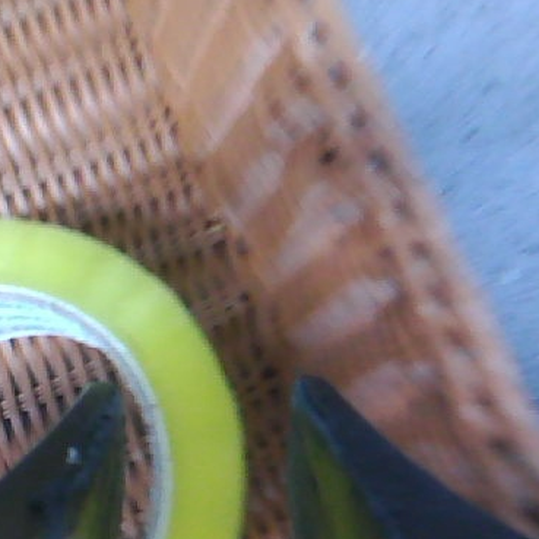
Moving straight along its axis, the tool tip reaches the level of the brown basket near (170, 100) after 5 inches.
